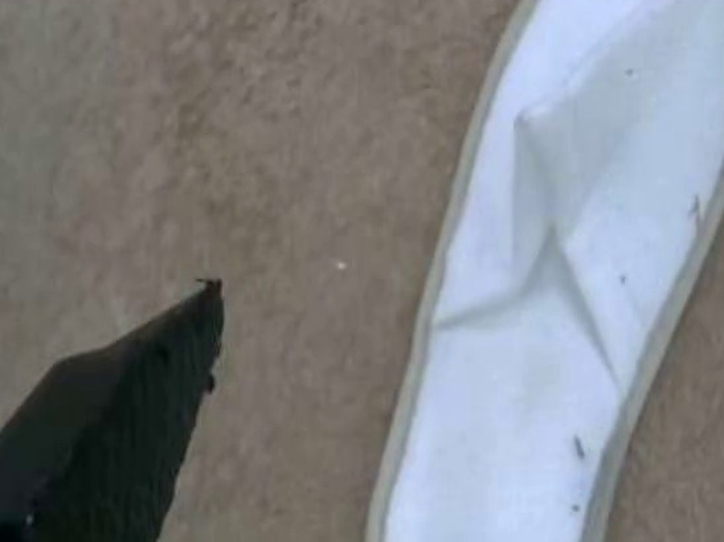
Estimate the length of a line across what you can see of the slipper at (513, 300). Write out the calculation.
Physical size ≈ 9.7 cm
Edge pixels: (429, 271), (664, 352)
Size in the image = √((664 - 429)² + (352 - 271)²) = 249 px
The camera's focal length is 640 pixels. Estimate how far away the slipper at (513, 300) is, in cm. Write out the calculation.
Distance from the camera = focal length × physical size / size in the image = 640 × 9.7 / 249 = 24.9 cm
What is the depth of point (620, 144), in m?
0.248
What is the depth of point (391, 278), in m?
0.274
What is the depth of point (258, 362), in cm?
27.1
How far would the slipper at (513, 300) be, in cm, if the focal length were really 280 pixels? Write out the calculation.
Distance from the camera = focal length × physical size / size in the image = 280 × 9.7 / 249 = 10.9 cm
